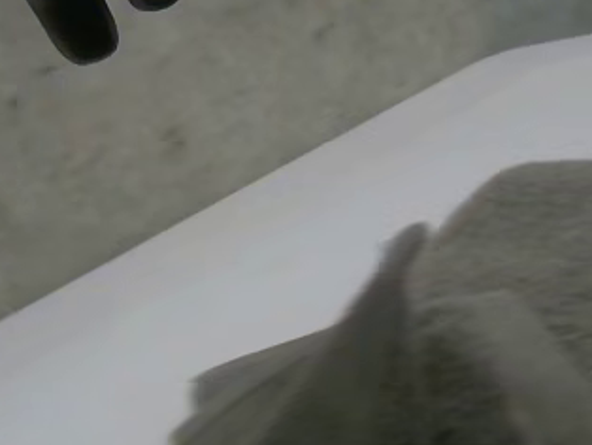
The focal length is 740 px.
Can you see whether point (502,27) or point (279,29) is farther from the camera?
Point (502,27).
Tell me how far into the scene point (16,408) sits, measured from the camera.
Somewhere near 16.9 inches.
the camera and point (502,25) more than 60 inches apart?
No.
